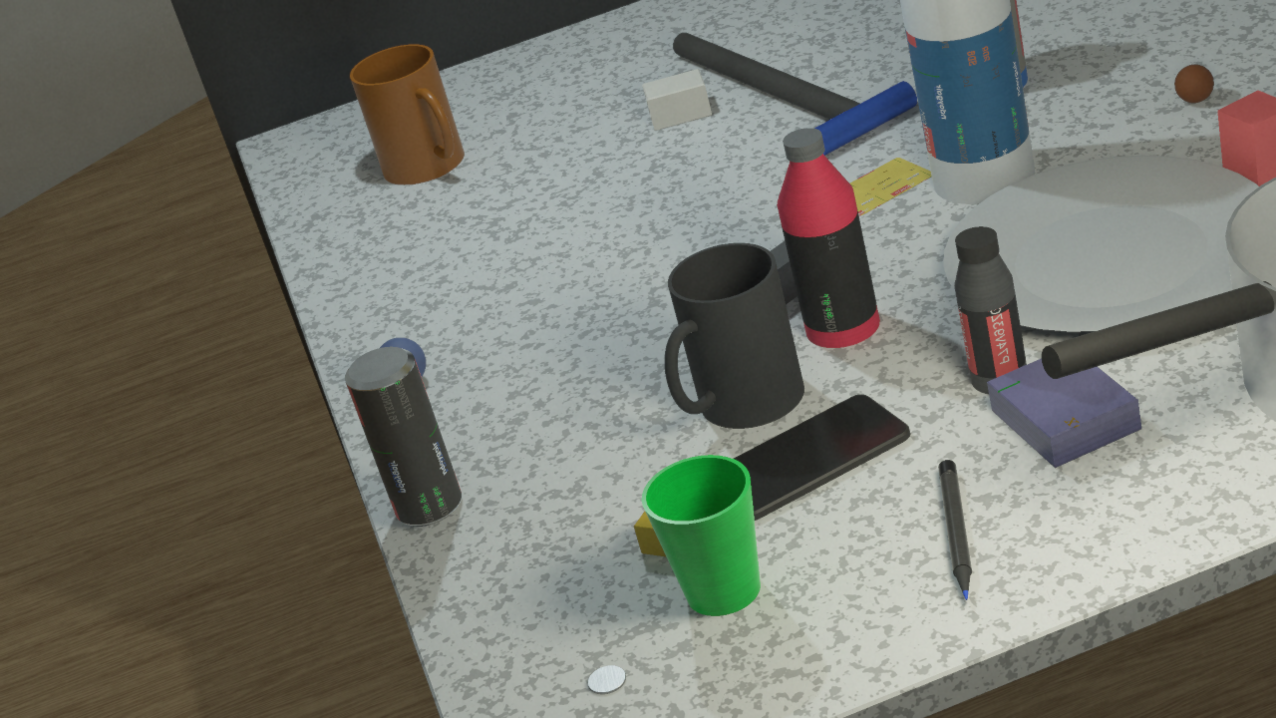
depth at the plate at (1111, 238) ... 1.7 meters.
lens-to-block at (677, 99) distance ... 2.0 meters.
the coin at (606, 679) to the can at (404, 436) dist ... 0.3 meters.
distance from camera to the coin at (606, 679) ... 1.4 meters.
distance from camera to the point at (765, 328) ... 1.5 meters.
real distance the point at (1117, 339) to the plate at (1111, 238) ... 0.4 meters.
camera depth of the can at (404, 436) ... 1.5 meters.
